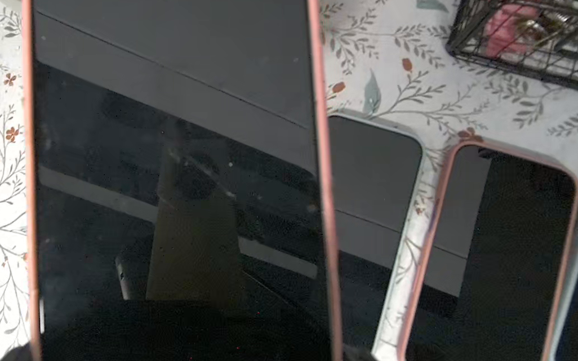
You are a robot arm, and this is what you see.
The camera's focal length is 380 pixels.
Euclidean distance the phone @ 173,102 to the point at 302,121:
0.034 meters.
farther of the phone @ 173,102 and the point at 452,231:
The point at 452,231.
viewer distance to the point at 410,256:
0.293 meters.
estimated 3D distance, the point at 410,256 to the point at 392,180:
0.050 meters.
